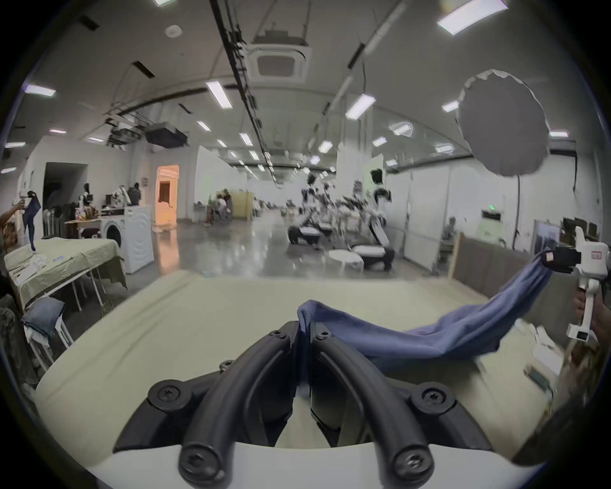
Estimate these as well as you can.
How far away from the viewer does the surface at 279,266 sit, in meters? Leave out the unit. 2.61
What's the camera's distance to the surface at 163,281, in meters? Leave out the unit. 0.76
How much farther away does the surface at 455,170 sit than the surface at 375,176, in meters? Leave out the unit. 3.09
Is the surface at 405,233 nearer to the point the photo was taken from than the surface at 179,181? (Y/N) Y
